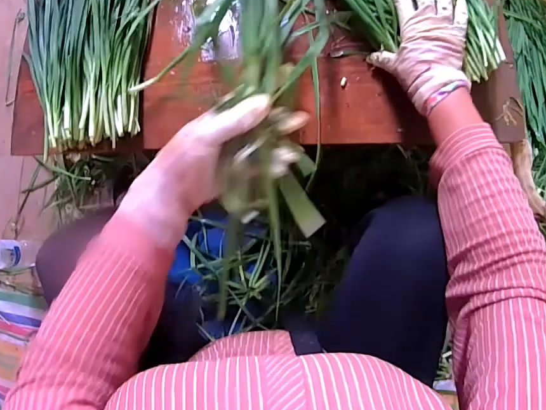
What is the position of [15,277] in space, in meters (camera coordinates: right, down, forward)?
(-0.655, 0.204, 0.833)

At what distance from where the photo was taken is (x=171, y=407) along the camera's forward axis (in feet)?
0.74

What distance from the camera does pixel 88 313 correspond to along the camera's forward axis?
0.29 meters

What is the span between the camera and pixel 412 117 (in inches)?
18.68

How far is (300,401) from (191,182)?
194 millimetres

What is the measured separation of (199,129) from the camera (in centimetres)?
32.2

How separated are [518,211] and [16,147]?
666mm

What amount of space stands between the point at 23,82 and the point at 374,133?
54.0 centimetres

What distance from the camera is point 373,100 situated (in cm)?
47.7

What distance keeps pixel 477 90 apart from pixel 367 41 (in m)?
0.17

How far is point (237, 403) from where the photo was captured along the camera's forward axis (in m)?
0.24

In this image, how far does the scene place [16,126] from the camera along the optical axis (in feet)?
1.67

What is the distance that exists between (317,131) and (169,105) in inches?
7.63

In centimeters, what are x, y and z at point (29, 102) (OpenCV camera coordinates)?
(-38.4, -15.6, 51.2)

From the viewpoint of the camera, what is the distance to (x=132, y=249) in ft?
1.00

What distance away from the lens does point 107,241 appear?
12.05 inches

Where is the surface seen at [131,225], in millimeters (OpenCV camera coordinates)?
(-117, 18, 310)
